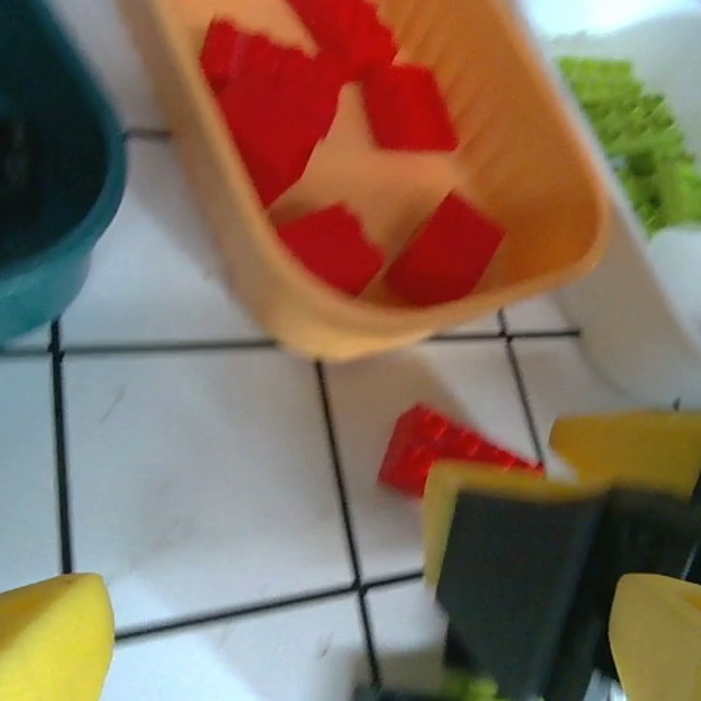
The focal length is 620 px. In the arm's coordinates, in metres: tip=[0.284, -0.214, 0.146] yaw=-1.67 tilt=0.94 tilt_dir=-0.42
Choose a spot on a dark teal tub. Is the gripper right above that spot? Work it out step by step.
Dark teal tub: pixel (3, 55)
Going straight down, the gripper lands at: (199, 626)
Offset right in the picture ≈ -0.095 m
Offset up in the picture ≈ 0.191 m
Picture right, in the arm's axes = (cos(yaw), sin(yaw)) = (cos(-1.67), sin(-1.67)) = (-0.099, -0.995)
Picture up, in the arm's axes = (-sin(yaw), cos(yaw)) = (0.995, -0.099)
Move = offset right × picture right + offset up × picture up = -0.095 × (-0.099, -0.995) + 0.191 × (0.995, -0.099) = (0.199, 0.076) m
Goal = tip + move = (0.284, -0.214) + (0.199, 0.076) = (0.483, -0.138) m
Distance to move = √(0.199² + 0.076²) = 0.213 m
Lined up (within 0.02 m)? 0.213 ≥ 0.02, so no
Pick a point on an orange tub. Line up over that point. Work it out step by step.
Orange tub: pixel (521, 163)
Going straight down, the gripper lands at: (199, 626)
Offset right in the picture ≈ 0.119 m
Offset up in the picture ≈ 0.199 m
Picture right, in the arm's axes = (cos(yaw), sin(yaw)) = (cos(-1.67), sin(-1.67)) = (-0.099, -0.995)
Picture up, in the arm's axes = (-sin(yaw), cos(yaw)) = (0.995, -0.099)
Move = offset right × picture right + offset up × picture up = 0.119 × (-0.099, -0.995) + 0.199 × (0.995, -0.099) = (0.186, -0.138) m
Goal = tip + move = (0.284, -0.214) + (0.186, -0.138) = (0.470, -0.352) m
Distance to move = √(0.186² + (-0.138)²) = 0.232 m
Lined up before the move (within 0.02 m)? 0.232 ≥ 0.02, so no
